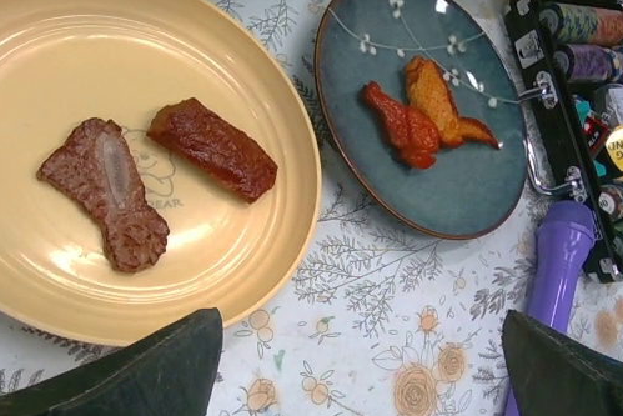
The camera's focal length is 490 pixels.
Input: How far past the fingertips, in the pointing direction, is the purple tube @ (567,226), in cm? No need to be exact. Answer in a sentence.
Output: The along-axis distance from the fingertips to the purple tube @ (567,226) works out to 22 cm.
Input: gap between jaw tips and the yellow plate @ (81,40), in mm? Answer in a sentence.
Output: The Euclidean distance from the gripper fingertips to the yellow plate @ (81,40) is 230 mm.
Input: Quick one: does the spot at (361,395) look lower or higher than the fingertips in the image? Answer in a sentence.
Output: In the image, the spot at (361,395) appears lower than the fingertips.
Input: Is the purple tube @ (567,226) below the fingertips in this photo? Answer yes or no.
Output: No.
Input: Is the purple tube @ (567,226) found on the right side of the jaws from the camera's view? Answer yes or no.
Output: yes
